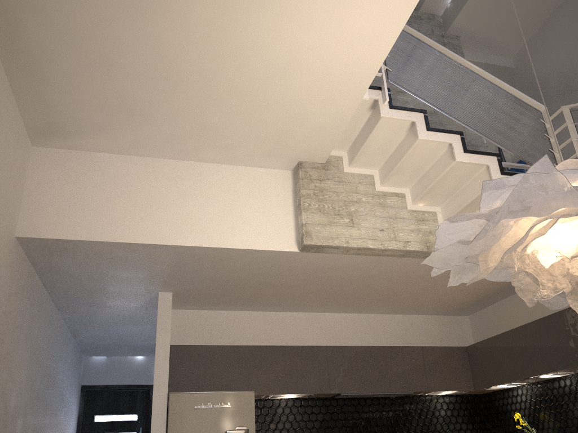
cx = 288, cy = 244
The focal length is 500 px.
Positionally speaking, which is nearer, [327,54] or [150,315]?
[327,54]

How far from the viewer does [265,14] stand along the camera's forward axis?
3026 mm

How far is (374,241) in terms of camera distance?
438 centimetres

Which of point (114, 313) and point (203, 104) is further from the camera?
point (114, 313)

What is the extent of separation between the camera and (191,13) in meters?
3.00

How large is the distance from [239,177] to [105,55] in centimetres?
158

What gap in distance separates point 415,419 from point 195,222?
145 inches

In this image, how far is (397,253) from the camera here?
177 inches

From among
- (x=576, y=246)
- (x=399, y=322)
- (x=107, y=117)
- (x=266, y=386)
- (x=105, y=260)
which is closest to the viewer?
(x=576, y=246)

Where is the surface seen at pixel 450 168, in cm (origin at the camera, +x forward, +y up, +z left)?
(405, 61, -131)

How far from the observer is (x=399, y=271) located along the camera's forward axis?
16.3 ft

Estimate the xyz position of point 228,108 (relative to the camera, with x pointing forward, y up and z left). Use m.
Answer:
(3.81, 1.03, 0.46)

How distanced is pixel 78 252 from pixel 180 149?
1.21 metres

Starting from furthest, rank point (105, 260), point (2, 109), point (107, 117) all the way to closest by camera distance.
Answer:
point (105, 260), point (107, 117), point (2, 109)

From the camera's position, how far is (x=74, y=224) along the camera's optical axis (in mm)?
3956

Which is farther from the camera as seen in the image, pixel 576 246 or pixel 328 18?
pixel 328 18

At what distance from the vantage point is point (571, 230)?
172 centimetres

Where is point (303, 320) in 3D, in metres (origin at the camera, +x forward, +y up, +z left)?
(6.12, -0.94, -0.18)

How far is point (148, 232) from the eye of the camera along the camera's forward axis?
13.4 feet

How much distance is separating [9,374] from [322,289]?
2.97 meters

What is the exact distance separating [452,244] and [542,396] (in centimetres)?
446

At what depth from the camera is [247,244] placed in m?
4.26

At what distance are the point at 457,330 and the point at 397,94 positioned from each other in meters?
3.25
